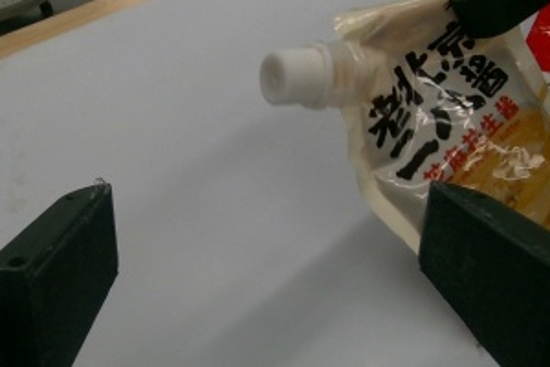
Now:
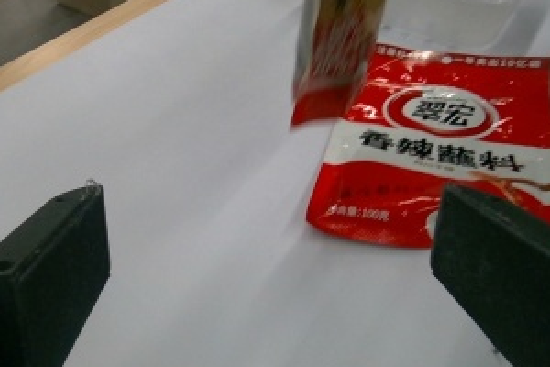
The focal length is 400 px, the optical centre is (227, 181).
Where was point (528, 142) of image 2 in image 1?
out of view
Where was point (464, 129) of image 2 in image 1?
out of view
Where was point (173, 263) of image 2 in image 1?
[323, 177]
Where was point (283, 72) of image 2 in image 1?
hidden
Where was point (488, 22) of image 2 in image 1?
out of view
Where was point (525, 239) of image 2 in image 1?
on the gripper
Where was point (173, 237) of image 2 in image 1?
[323, 153]
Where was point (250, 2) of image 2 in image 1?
out of view
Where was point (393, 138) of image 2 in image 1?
out of view
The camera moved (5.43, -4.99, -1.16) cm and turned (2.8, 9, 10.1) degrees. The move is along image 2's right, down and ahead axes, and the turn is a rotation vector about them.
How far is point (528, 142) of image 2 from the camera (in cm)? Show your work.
In image 1: out of view, so can't triangulate
Depth ≈ 29.1 cm
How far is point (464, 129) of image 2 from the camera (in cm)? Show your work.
In image 1: out of view, so can't triangulate
Depth ≈ 30.8 cm
